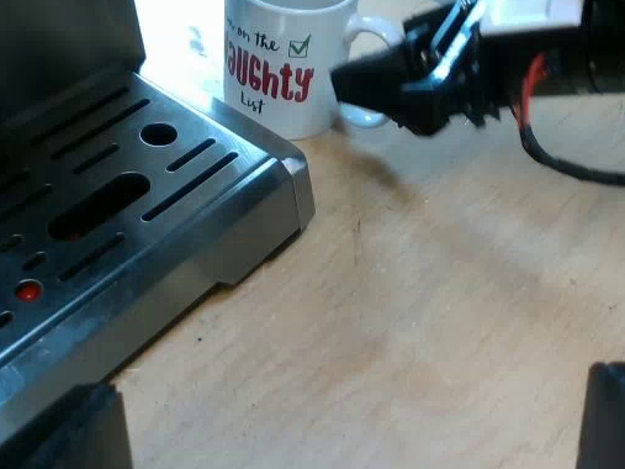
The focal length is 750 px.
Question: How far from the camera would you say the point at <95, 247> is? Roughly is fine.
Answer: ~34cm

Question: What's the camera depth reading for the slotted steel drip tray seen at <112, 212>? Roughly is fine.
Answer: ~37cm

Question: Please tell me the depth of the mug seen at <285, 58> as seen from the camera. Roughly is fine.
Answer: ~44cm

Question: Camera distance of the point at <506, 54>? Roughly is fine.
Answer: ~37cm

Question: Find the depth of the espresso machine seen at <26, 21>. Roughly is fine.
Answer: ~37cm

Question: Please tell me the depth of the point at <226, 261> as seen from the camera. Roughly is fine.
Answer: ~37cm

